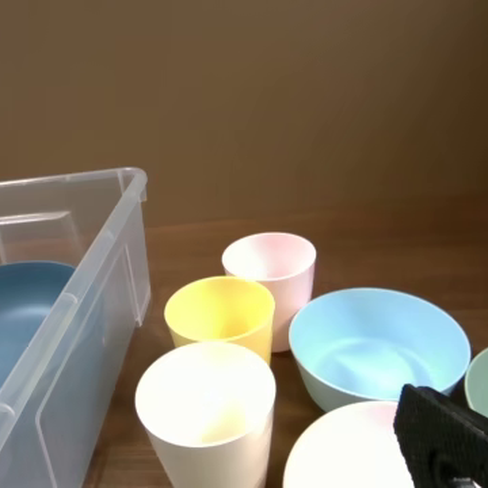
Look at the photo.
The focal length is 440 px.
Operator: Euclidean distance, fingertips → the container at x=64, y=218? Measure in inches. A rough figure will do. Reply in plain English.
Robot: The straight-line distance between the gripper tips and the container at x=64, y=218 is 16 inches.
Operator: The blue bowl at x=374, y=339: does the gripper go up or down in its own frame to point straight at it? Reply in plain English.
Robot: In gripper coordinates, pointing straight at the blue bowl at x=374, y=339 requires the gripper to move down.
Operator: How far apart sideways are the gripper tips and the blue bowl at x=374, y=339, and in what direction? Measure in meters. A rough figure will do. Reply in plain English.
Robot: The arm's lateral step to align the jaws with the blue bowl at x=374, y=339 is 0.14 meters right.
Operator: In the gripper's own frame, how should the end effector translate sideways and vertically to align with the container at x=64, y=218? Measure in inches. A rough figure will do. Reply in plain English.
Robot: The in-plane displacement from the gripper axis to the container at x=64, y=218 amounts to 6 inches left and 4 inches down.
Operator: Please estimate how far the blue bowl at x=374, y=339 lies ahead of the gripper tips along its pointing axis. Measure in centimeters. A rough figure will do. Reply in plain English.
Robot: The blue bowl at x=374, y=339 lies ahead of the gripper tips, along the gripper axis, by 23 centimeters.
